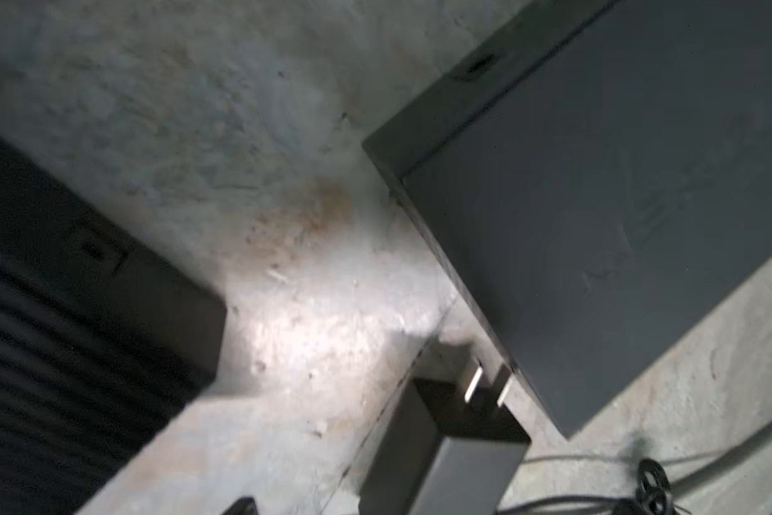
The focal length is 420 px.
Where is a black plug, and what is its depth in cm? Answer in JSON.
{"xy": [452, 446], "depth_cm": 11.4}
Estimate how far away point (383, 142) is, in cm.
9.3
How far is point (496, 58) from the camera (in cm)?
9.0
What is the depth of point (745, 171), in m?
0.12
